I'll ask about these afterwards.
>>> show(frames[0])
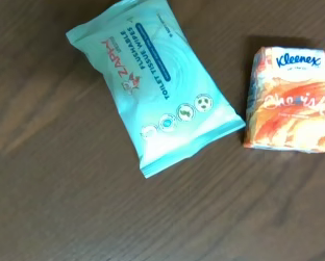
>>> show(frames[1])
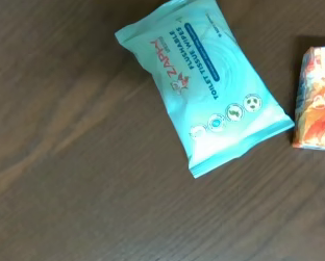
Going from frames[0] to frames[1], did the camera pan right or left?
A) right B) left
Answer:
B
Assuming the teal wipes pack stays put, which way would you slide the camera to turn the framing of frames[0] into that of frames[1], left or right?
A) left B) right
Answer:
A
